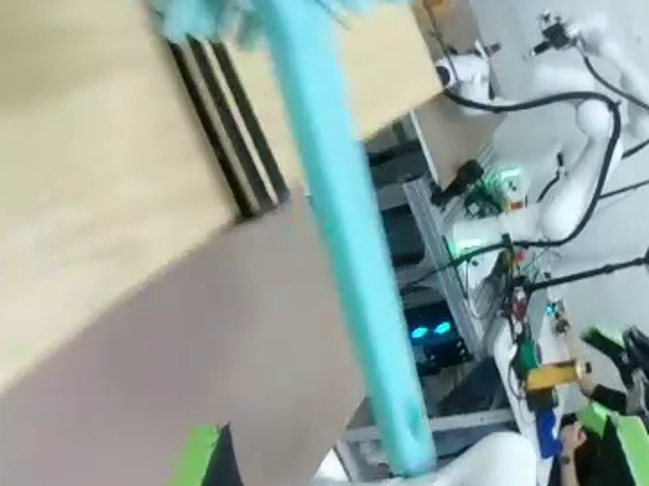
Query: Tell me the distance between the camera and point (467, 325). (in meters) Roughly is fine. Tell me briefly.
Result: Close to 2.0 metres.
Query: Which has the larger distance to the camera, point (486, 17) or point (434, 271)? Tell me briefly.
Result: It would be point (486, 17).
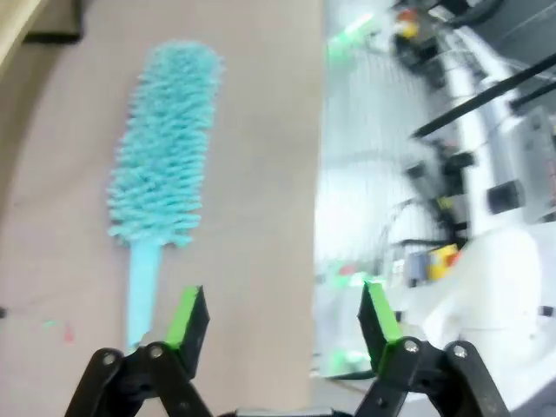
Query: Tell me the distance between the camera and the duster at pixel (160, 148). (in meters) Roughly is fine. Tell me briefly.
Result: Close to 0.4 metres.
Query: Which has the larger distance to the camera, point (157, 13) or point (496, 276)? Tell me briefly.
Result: It would be point (157, 13).
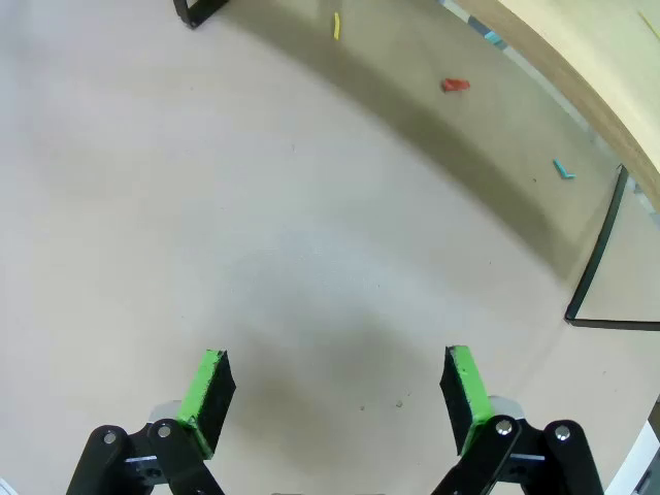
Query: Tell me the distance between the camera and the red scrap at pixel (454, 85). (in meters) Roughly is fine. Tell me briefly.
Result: Close to 0.3 metres.
